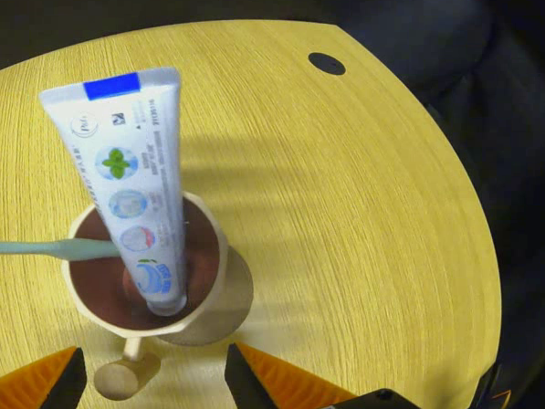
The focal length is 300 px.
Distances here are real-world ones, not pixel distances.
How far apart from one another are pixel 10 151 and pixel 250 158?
0.261m

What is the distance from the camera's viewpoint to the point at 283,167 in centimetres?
30.4

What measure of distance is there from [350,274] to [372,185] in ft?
0.409

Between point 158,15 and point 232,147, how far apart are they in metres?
0.271

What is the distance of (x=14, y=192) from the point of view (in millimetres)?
195

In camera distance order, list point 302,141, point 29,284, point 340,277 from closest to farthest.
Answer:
point 29,284, point 340,277, point 302,141

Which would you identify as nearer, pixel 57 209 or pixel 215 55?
pixel 57 209

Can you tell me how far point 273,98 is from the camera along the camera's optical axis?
337mm

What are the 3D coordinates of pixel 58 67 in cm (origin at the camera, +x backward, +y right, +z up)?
(-27.7, -25.7, 22.7)

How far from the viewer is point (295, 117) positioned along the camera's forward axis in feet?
1.101

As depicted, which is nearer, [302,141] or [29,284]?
[29,284]

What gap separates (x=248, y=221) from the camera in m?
0.263

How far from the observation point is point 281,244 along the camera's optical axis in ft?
0.852

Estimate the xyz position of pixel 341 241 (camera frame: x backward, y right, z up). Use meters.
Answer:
(-0.284, 0.071, -0.038)

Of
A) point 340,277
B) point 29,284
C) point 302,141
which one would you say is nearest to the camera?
point 29,284

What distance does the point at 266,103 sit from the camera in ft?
1.083

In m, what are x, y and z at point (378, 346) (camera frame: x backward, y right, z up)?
(-0.233, 0.113, -0.138)

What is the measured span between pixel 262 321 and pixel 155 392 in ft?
0.359

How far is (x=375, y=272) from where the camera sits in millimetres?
277

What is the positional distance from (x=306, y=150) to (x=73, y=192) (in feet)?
0.803

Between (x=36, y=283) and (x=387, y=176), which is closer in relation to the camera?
(x=36, y=283)

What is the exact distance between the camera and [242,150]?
0.974 ft

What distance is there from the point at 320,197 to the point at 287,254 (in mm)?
83
